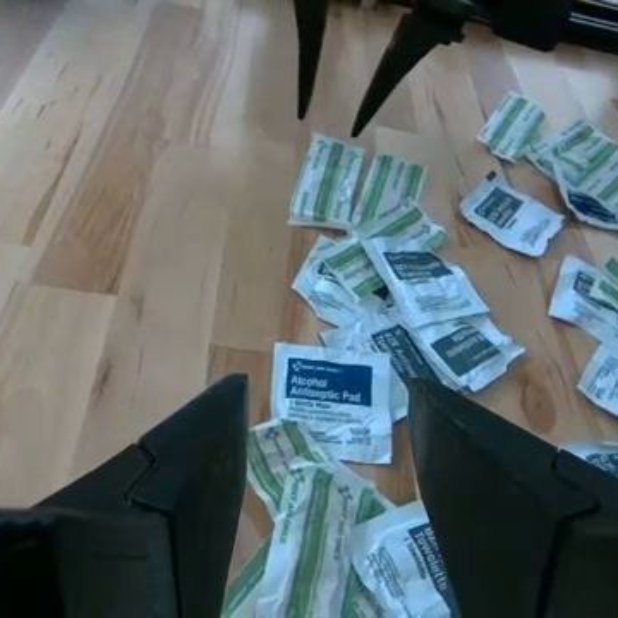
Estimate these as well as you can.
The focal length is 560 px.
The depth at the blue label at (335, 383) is 24 cm.
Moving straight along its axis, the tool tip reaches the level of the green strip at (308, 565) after 5 cm.
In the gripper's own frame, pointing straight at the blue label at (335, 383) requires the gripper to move down.
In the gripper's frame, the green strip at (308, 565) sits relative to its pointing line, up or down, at 9 cm down.
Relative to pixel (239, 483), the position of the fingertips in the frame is higher.
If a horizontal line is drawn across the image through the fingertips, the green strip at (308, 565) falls below it.
